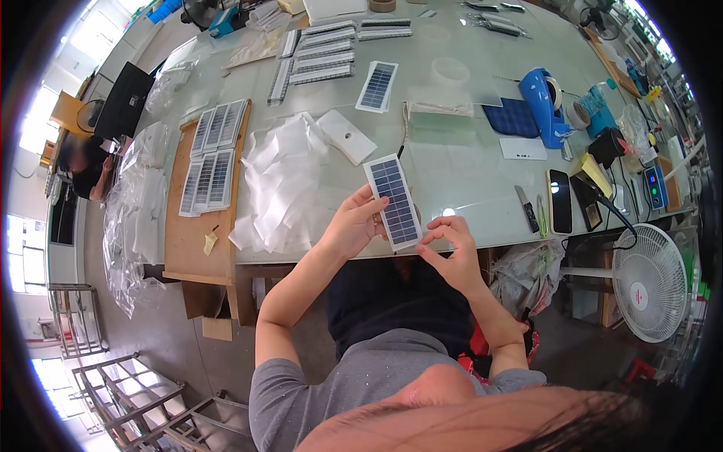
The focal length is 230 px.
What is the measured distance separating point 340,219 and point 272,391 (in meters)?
0.243

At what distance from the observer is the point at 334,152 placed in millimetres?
488

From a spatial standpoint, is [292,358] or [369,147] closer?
[292,358]

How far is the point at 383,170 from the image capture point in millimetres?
336

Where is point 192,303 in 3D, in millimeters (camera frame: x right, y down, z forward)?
(-915, 403, 948)

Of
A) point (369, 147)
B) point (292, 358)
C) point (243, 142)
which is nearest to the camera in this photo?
point (292, 358)

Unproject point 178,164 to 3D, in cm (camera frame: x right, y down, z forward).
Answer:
(-58.3, -20.3, 54.2)

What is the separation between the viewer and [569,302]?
1050 mm

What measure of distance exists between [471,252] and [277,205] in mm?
358

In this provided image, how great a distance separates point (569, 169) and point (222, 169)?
910mm

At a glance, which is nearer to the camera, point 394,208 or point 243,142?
point 394,208

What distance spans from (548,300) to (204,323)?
5.815 ft

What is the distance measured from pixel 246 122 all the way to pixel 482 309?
27.24 inches

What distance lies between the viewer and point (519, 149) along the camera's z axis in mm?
458

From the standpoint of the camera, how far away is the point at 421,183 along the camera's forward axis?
474mm

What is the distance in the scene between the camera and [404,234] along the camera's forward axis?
14.11 inches

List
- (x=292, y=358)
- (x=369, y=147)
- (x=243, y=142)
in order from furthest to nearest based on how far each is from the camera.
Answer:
(x=243, y=142), (x=369, y=147), (x=292, y=358)

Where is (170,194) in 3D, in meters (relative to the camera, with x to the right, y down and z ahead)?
(-0.589, -0.106, 0.524)

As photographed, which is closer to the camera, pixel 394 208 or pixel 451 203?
pixel 394 208

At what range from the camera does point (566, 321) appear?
1057 millimetres

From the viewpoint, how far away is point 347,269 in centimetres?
64.0

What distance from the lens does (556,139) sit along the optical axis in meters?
0.417

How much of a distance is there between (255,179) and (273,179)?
1.91 inches
